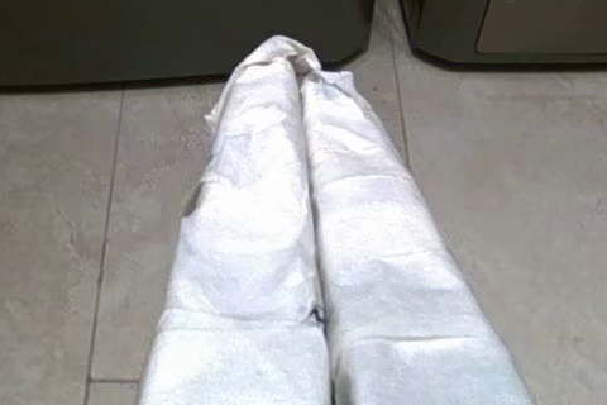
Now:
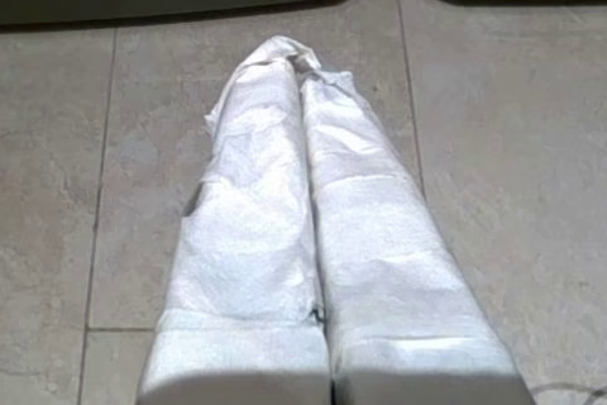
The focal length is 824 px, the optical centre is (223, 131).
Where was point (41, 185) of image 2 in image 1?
[47, 239]
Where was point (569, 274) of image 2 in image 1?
[564, 329]
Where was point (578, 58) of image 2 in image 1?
[569, 122]
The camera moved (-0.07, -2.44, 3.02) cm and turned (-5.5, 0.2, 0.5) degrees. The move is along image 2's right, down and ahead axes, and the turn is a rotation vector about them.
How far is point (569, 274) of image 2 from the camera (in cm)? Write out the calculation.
Same point in image 1: (564, 329)
Lens distortion: small
Corrected for the turn = (564, 329) rotated by (5.5, -0.2, -0.5) degrees = (556, 244)
Disparity in y = 244 - 274 = -30 px
Pixels from centre = 244 - 131 = 113 px
Depth = (focal length * move down - pixels from centre * move ahead) / disparity = (824 * (-2.44) - 113 * 3.02) / (-30) = (-2010.56 - 341.26) / (-30) = -2351.82 / (-30) = 78.4 cm
